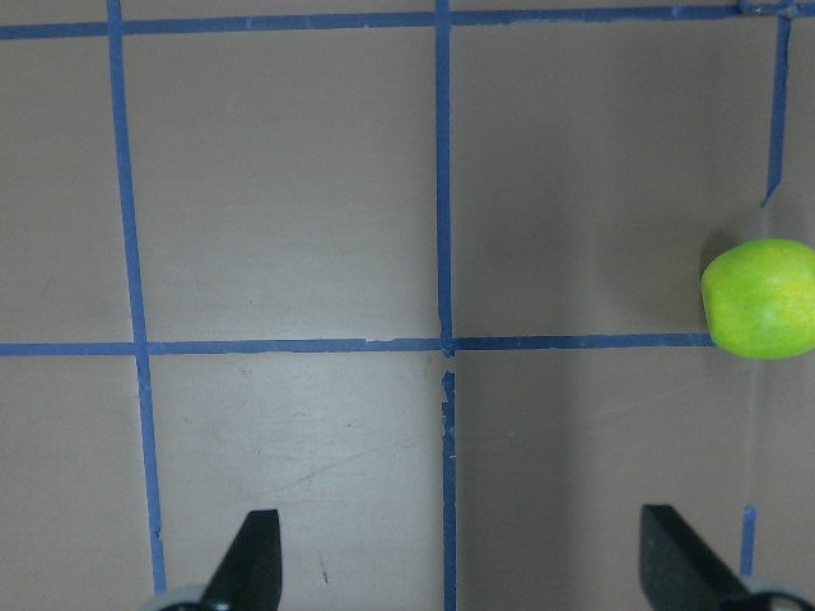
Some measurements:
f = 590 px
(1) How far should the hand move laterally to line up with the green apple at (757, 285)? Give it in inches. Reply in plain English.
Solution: Measured left/right from the fingertips, the green apple at (757, 285) sits 8 inches to the right.
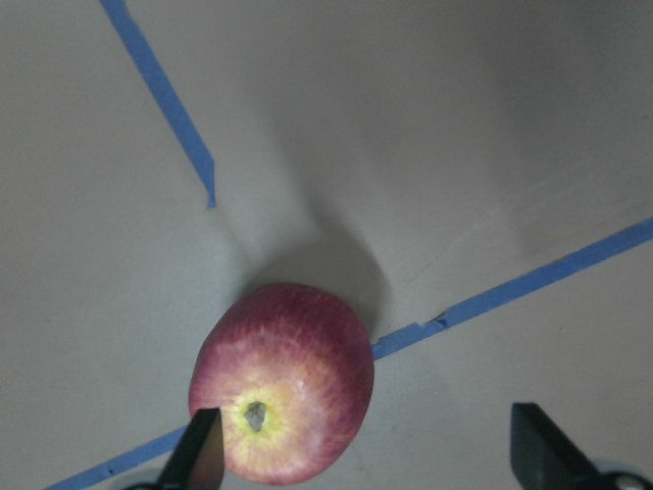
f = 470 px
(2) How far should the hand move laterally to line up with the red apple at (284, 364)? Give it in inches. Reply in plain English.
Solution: Measured left/right from the fingertips, the red apple at (284, 364) sits 1 inch to the left.
